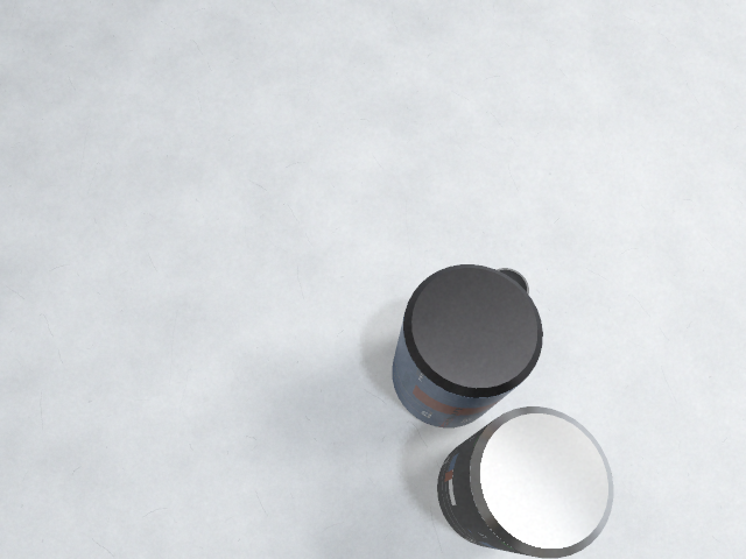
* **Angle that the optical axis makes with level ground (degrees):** 67°
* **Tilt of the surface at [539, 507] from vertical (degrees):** 90°
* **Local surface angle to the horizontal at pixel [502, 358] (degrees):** 0°
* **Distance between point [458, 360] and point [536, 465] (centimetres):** 6.1cm
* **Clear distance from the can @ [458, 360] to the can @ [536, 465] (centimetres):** 1.0cm
